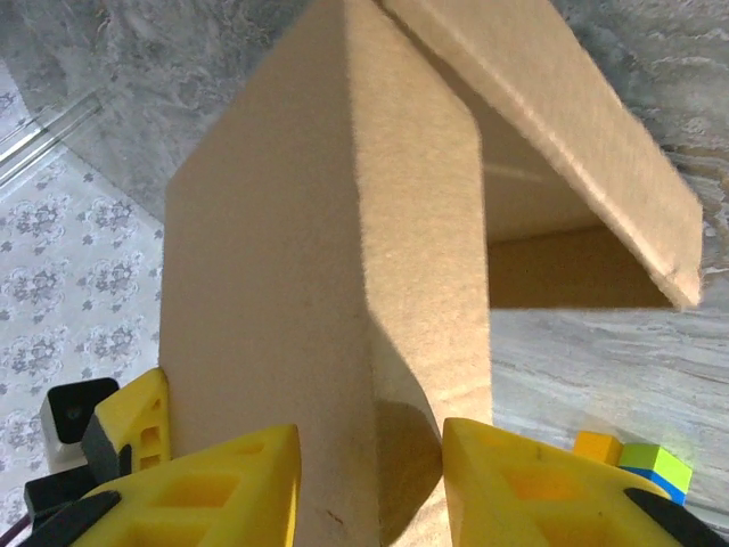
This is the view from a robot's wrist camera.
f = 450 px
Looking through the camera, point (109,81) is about 35.1 cm away.
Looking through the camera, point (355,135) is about 9.5 cm away.
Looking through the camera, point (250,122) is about 14.4 cm away.
